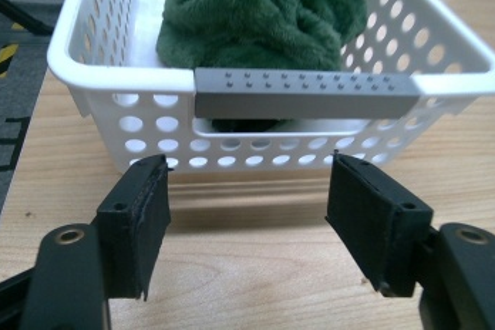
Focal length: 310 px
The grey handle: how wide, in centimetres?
1.6 cm.
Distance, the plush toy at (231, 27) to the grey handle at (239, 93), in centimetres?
8.0 cm.
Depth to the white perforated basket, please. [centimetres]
16.0 cm.
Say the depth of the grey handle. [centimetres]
10.2 cm.
